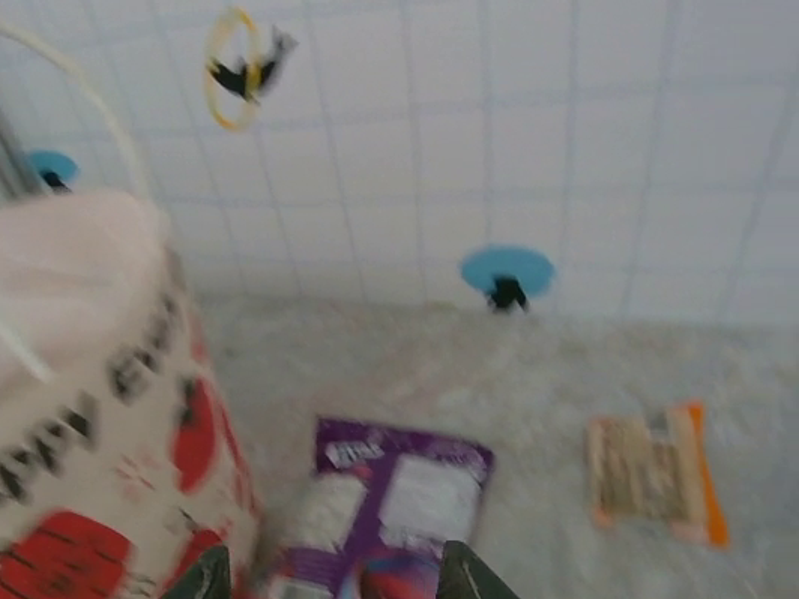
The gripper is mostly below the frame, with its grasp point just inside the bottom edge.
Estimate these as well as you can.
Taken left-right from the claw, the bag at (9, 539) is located 4.1 inches to the left.
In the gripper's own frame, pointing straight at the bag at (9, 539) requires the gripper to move down.
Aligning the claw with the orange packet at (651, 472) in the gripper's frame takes 8.4 inches to the right and 6.4 inches down.
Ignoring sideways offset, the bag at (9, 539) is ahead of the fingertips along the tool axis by 2.8 inches.
